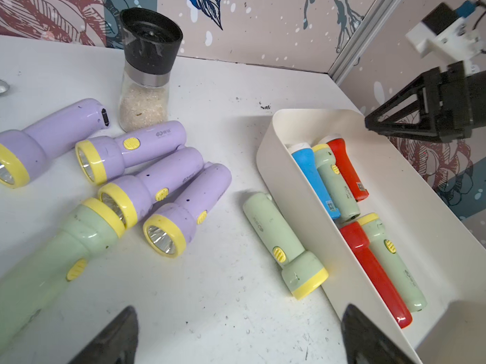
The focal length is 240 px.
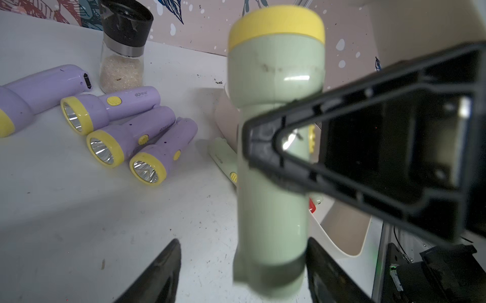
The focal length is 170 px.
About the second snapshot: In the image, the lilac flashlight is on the left.
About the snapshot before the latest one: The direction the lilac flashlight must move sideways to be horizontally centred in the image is right.
